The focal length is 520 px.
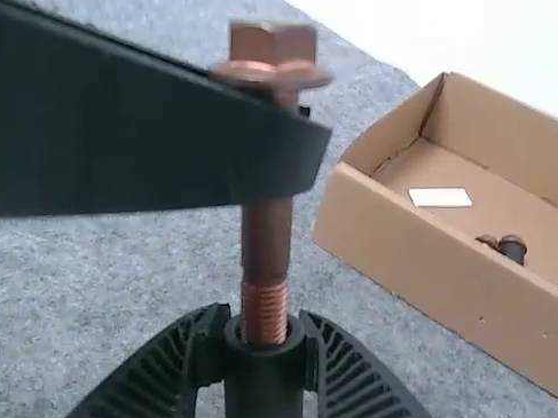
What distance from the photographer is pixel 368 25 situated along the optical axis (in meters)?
0.565

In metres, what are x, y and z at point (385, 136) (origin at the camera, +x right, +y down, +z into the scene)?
(0.079, -0.054, 0.383)

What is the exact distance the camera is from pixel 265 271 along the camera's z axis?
4.33 inches

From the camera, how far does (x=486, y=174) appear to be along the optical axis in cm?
44.1

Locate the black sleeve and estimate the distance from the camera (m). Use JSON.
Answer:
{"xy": [262, 412], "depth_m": 0.120}

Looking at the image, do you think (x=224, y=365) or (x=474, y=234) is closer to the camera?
(x=224, y=365)

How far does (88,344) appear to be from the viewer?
0.271 metres

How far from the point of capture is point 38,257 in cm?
30.4

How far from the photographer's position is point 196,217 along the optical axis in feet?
1.143

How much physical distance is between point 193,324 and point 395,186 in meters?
0.313

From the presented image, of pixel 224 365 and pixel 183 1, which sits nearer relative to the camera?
pixel 224 365

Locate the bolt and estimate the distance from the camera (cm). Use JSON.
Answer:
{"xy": [266, 229], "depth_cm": 11.0}

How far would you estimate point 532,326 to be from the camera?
0.914 ft

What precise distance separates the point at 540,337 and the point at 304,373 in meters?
0.211

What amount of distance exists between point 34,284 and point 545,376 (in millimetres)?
294

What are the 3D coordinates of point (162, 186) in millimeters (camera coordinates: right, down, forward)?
(-16, -3, 73)

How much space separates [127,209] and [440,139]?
42.3 centimetres

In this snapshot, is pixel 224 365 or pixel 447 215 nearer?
pixel 224 365

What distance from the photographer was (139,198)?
0.232 feet
